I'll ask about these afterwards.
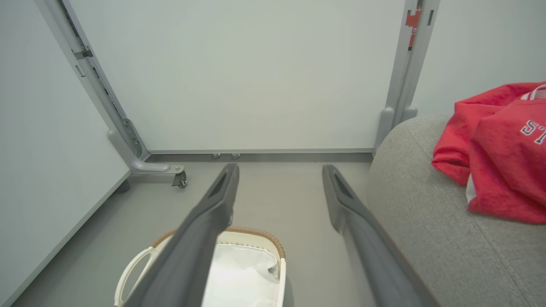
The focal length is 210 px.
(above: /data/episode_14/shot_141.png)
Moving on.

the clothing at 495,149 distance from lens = 20.5 cm
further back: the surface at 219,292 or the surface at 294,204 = The surface at 294,204
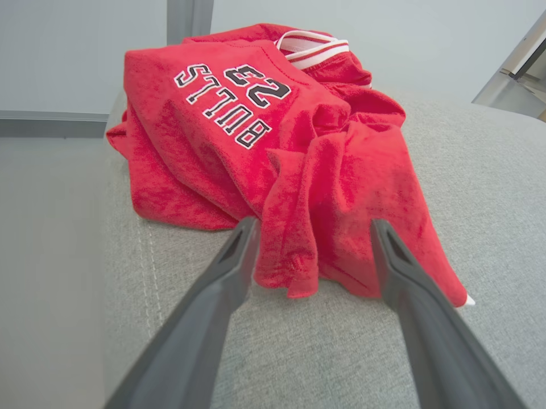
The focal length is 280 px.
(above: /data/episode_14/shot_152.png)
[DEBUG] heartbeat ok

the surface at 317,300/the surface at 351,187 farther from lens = The surface at 317,300
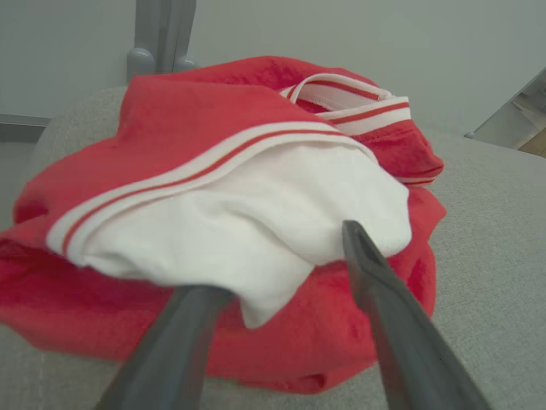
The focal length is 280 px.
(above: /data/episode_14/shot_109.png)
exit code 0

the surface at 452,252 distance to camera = 21.6 cm
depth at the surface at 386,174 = 13.0 cm
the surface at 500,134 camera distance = 194.7 cm
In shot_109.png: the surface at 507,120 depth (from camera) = 228.1 cm
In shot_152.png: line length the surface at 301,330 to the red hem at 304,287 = 3.7 cm
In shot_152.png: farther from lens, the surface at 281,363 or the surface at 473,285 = The surface at 473,285
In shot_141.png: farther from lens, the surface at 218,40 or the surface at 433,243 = The surface at 218,40
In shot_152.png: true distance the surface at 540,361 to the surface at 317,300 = 17.4 cm
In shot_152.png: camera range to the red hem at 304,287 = 13.8 cm
